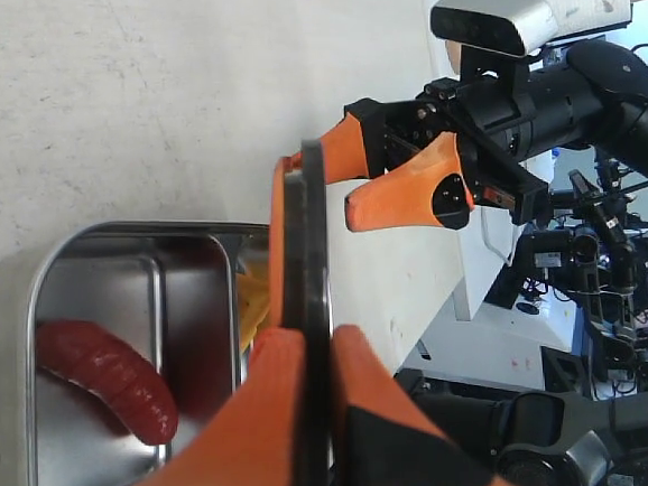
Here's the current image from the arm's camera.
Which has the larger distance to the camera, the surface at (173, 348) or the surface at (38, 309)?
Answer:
The surface at (173, 348)
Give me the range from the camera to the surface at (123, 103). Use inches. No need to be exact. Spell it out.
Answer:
Twelve inches
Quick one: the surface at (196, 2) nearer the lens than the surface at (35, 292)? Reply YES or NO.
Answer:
NO
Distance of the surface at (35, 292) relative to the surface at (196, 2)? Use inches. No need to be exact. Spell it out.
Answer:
Ten inches
